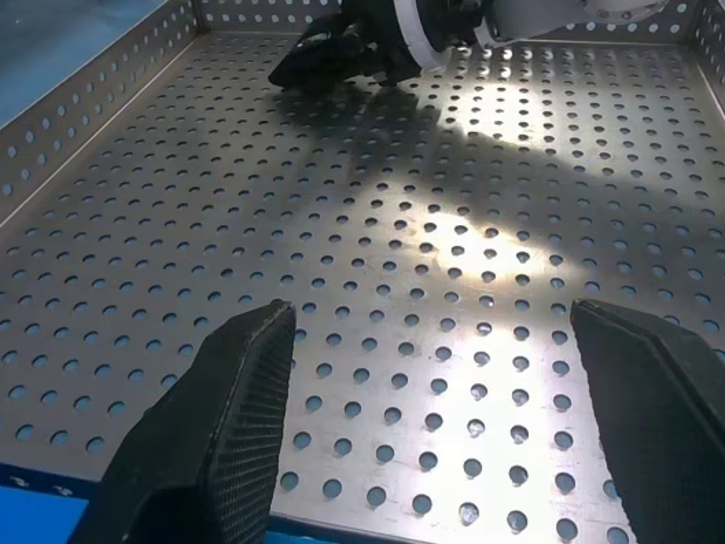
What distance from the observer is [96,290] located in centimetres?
25.5

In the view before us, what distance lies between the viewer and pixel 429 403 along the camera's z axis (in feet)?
0.65

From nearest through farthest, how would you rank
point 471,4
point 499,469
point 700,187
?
point 499,469 < point 700,187 < point 471,4

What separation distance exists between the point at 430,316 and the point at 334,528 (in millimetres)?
93

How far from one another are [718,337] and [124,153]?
0.34m

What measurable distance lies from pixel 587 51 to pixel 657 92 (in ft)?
0.24

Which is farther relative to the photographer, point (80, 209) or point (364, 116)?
point (364, 116)

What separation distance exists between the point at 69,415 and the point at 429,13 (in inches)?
11.27

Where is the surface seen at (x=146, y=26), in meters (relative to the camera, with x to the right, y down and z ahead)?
(-0.162, -0.184, 0.405)

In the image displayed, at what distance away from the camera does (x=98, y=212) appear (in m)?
0.30

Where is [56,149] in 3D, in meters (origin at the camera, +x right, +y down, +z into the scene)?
(-0.188, -0.076, 0.332)

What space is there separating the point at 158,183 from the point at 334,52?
5.54 inches

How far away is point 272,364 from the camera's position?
0.09 metres

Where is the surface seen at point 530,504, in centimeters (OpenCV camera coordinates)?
(5.3, 7.4, 17.0)

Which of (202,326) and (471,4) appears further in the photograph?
(471,4)

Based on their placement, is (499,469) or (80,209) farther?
(80,209)

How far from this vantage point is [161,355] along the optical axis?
0.737ft

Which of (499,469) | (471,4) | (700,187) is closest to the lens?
(499,469)

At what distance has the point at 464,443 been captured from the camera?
0.19m

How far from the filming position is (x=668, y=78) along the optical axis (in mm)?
361

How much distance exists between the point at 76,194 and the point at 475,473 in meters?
0.27

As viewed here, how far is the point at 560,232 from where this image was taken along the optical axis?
0.846 feet

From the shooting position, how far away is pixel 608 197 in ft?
0.90
